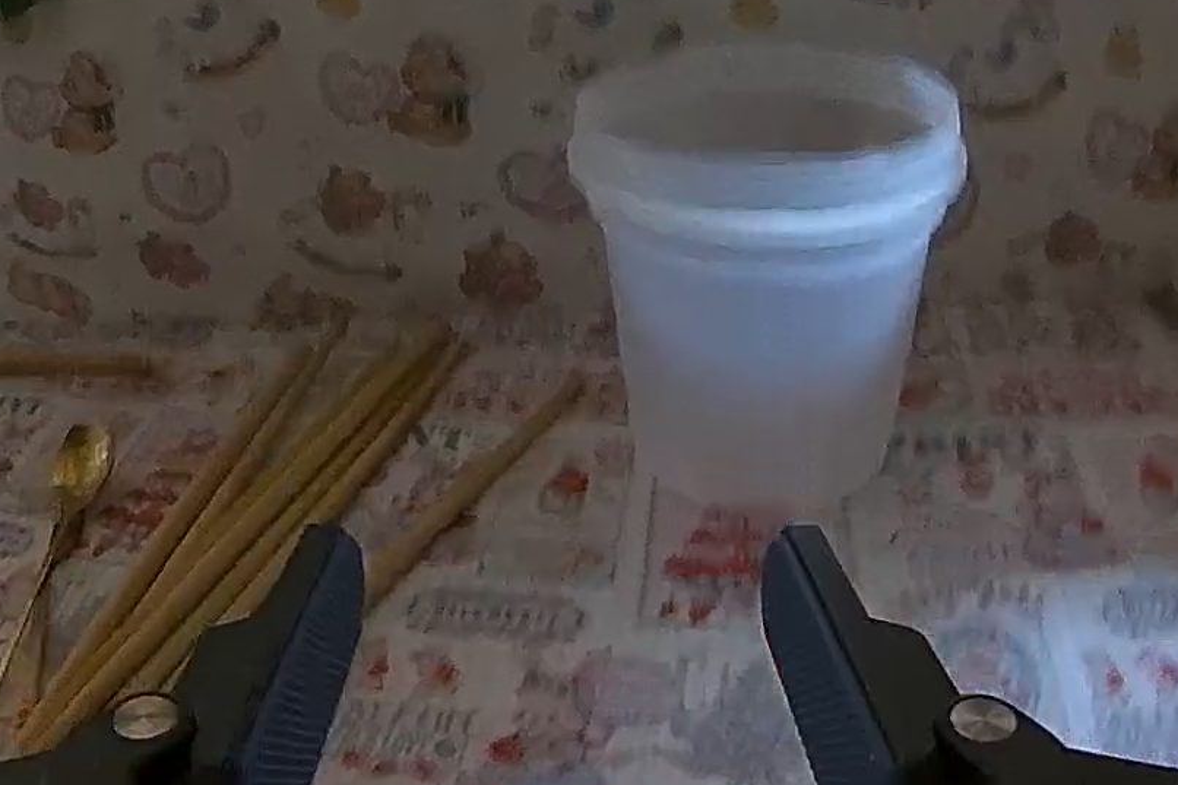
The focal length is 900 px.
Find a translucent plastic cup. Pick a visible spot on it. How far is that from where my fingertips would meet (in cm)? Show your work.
Where the fingertips would meet: at (569, 557), depth ≈ 12.9 cm
Translucent plastic cup: at (768, 192), depth ≈ 17.6 cm
Forward = object depth - fingertip depth = 17.6 - 12.9 = 4.7 cm
Right of the fingertips ≈ 4.0 cm
Down from the fingertips ≈ -6.0 cm
Straight-line distance = √(forward² + right² + down²) = √(4.7² + 4.0² + (-6.0)²) = 8.6 cm
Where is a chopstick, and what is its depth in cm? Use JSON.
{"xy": [29, 363], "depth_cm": 33.0}
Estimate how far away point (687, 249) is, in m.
0.19
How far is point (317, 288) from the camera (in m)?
0.33
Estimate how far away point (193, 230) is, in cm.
31.7
